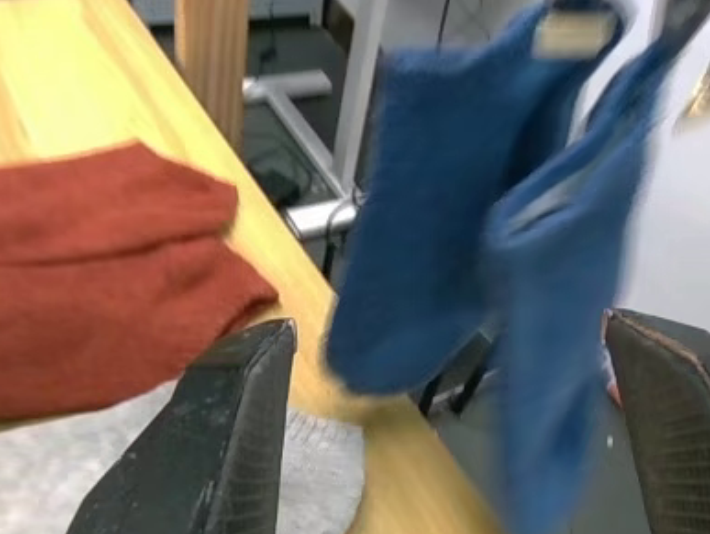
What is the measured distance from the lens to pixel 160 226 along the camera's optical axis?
1.244ft

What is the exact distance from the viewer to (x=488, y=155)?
0.24 metres

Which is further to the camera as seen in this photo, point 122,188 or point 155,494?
point 122,188

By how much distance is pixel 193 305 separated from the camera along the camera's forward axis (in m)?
0.34

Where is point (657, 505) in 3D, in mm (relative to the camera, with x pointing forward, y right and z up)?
(84, 36, -29)

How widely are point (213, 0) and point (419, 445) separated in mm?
346

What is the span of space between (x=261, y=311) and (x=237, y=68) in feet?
0.84

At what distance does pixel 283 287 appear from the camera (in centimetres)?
37.2

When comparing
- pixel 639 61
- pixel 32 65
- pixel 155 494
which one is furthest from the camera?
pixel 32 65

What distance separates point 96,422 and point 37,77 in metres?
0.28

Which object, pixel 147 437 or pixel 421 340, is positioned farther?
pixel 421 340

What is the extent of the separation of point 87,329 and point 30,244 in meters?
0.06

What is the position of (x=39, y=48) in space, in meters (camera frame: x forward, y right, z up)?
(0.497, -0.215, 0.149)

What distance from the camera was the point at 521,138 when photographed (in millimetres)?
235

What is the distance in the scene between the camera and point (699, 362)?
7.6 cm

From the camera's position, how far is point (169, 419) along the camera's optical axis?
75mm

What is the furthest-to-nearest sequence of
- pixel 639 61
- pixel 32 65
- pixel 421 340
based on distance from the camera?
pixel 32 65
pixel 421 340
pixel 639 61

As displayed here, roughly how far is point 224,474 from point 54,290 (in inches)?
11.41

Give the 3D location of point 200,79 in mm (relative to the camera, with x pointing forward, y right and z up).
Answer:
(537, -114, 139)

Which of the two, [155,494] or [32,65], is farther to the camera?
[32,65]

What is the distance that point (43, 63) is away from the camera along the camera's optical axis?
1.590 ft

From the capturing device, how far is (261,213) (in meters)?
0.41
